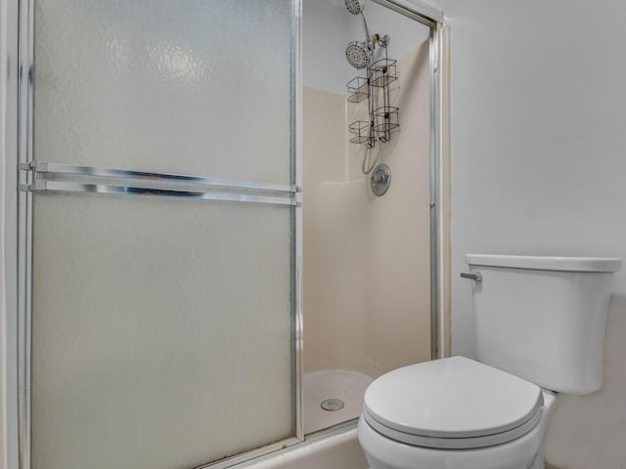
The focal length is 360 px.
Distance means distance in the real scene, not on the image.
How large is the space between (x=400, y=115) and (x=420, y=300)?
2.92 feet

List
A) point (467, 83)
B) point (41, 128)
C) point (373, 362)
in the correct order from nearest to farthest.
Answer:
point (41, 128) → point (467, 83) → point (373, 362)

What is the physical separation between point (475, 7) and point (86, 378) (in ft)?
5.98

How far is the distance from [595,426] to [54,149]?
5.42 ft

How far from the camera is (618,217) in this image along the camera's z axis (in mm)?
1020

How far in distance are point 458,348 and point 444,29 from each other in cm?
136

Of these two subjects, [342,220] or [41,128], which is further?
[342,220]

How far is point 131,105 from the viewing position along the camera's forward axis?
948 mm

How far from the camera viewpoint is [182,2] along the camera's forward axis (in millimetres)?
1011

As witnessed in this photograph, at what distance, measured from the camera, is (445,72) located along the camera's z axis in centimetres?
155

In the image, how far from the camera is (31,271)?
0.83m

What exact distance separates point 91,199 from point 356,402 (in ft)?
4.40

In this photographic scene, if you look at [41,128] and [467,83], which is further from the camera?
[467,83]

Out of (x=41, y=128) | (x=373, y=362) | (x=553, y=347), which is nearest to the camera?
(x=41, y=128)

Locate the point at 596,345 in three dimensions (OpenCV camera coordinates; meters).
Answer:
(0.78, 0.30, 0.99)

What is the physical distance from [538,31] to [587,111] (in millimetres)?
346

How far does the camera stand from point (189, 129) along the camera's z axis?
1.02 meters

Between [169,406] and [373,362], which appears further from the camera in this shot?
[373,362]

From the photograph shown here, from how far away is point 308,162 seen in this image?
1943 mm

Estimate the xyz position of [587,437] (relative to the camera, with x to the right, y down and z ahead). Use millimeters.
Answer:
(823, 609, 1084)

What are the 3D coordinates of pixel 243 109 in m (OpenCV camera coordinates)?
(-0.22, -0.38, 1.11)

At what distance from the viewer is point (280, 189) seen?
1.16 m

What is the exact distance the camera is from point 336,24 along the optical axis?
203 cm
